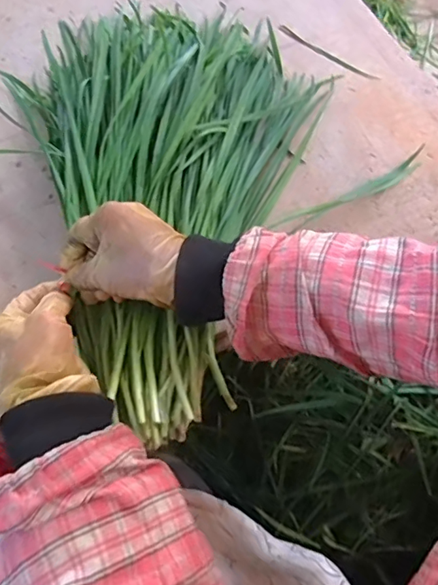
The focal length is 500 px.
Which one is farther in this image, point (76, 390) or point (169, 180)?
point (169, 180)

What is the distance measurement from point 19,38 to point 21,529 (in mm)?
601

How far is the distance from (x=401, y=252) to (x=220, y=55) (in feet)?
1.270

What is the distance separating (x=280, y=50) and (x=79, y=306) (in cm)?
41.8

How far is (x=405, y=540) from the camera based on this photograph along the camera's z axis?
25.69 inches

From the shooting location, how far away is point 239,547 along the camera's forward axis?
42.7 centimetres

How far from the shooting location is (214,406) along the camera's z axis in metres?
0.779

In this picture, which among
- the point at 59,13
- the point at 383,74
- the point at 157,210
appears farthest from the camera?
the point at 59,13

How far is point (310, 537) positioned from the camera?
26.52 inches

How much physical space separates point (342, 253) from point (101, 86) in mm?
331

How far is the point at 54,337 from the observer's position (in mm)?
344

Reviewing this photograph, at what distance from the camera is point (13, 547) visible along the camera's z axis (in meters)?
0.293

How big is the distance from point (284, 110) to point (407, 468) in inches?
17.75

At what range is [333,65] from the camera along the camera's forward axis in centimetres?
59.0

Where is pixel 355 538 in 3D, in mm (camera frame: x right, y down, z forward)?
(166, 292, 661)

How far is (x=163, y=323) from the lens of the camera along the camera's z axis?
39.5 centimetres

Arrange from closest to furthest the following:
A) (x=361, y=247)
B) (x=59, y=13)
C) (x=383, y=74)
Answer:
(x=361, y=247) → (x=383, y=74) → (x=59, y=13)

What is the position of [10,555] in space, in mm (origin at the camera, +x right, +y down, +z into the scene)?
(-112, 138, 293)

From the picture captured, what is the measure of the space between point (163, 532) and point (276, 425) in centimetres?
42.2

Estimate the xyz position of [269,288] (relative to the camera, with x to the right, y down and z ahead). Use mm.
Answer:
(32, -5, 327)

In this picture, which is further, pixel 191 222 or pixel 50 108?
pixel 50 108

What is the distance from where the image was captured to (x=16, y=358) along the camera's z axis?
0.331m

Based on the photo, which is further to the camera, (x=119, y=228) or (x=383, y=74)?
(x=383, y=74)
